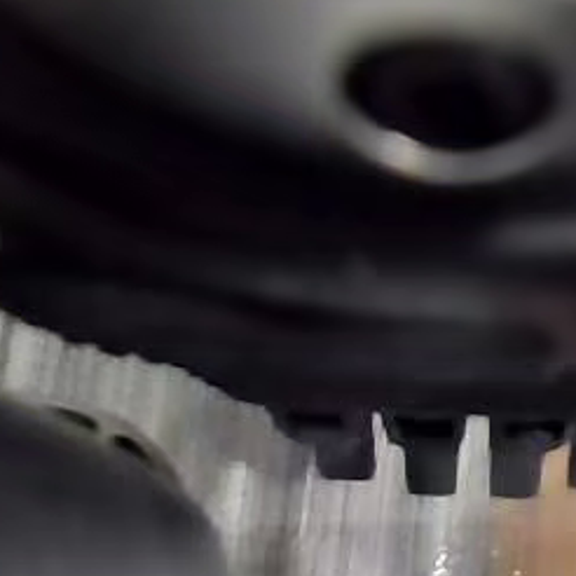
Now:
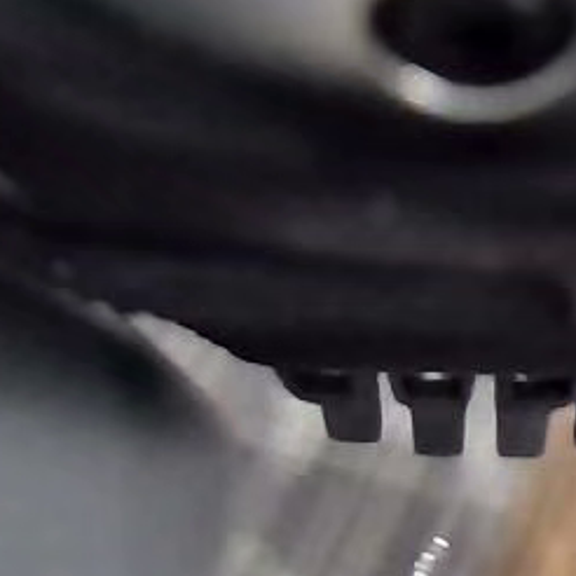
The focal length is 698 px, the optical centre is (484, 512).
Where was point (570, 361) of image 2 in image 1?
on the gripper
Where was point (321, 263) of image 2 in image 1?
on the gripper
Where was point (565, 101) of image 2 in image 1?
moved
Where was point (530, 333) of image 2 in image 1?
on the gripper
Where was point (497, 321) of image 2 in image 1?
on the gripper
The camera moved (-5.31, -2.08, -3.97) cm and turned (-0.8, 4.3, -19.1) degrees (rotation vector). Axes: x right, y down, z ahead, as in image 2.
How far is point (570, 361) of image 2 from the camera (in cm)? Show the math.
Same point in image 1: it moves with the camera, so can't triangulate
Depth: about 6.6 cm
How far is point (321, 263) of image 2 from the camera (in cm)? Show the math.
Same point in image 1: it moves with the camera, so can't triangulate
Depth: about 5.2 cm
